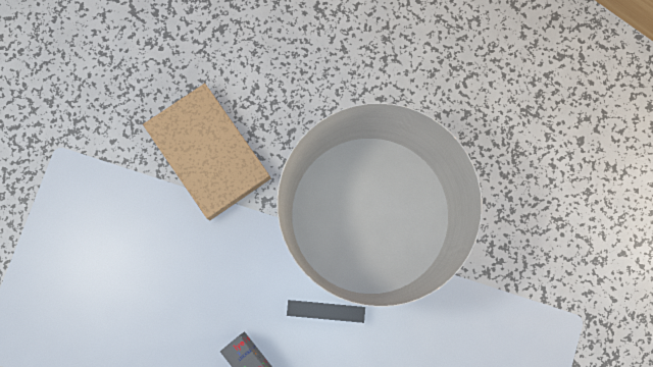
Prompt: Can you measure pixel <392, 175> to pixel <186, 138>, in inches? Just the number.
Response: 10

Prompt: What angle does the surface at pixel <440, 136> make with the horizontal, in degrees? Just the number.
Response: 87

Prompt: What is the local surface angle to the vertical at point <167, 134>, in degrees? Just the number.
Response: 90

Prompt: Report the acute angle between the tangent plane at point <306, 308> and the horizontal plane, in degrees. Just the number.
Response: 1

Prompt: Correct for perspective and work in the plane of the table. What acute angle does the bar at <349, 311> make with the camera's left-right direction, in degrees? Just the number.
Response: 5

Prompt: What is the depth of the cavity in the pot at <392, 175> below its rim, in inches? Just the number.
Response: 5

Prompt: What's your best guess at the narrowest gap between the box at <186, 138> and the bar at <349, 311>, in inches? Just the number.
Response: 5

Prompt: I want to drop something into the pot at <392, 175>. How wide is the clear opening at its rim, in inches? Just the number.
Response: 8

